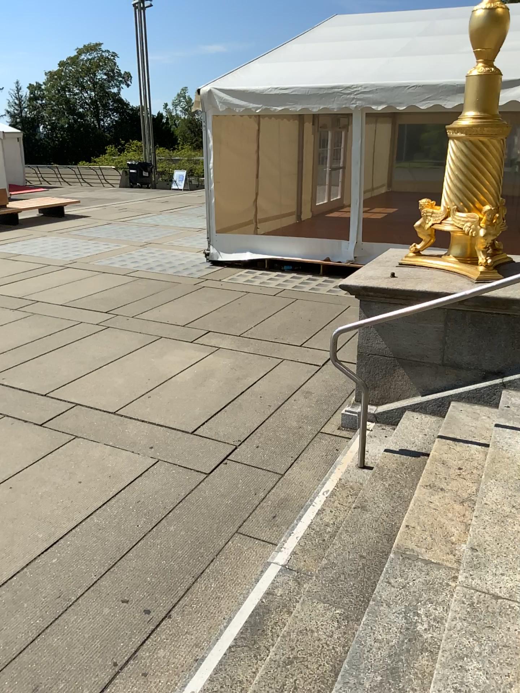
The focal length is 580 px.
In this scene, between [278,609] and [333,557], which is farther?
[333,557]

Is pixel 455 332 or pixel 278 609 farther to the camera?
pixel 455 332

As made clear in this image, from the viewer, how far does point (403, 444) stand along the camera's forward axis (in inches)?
145

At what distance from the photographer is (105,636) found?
2564 millimetres

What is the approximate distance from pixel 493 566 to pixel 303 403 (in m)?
2.64

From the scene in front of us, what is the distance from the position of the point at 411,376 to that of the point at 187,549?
1978mm

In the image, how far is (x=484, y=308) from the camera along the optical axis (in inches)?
147

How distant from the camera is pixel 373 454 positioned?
12.2 feet

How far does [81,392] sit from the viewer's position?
487 centimetres

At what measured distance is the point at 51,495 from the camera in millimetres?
3549

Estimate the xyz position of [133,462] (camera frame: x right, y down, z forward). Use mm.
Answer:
(-863, 848, 3936)

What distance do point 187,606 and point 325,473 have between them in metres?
1.34

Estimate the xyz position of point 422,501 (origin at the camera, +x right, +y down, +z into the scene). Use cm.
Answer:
(82, 81, 289)

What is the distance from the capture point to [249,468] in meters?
3.86

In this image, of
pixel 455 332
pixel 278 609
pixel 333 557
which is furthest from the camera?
pixel 455 332

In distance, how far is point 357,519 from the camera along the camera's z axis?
2908mm

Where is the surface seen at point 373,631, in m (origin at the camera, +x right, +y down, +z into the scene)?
(0.41, 1.05, 2.07)

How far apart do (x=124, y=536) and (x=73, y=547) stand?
274 mm

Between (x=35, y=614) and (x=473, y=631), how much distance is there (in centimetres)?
194

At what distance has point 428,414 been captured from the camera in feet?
13.1

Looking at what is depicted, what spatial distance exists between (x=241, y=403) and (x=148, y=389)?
0.82 metres

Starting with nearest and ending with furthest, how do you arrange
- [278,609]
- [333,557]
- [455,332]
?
1. [278,609]
2. [333,557]
3. [455,332]
